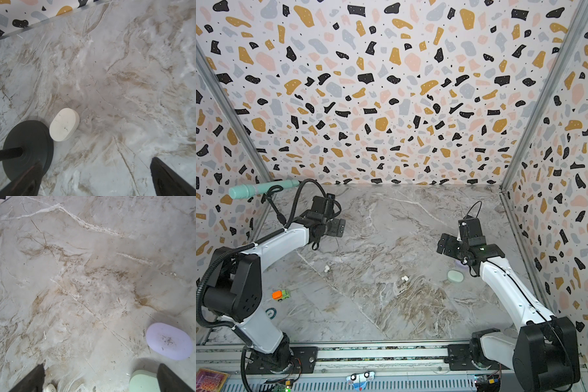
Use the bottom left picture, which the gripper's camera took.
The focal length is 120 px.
> Width across the lavender case at x=169, y=341, please.
40 mm
> Find the depth of the mint charging case at x=143, y=389.
169 mm
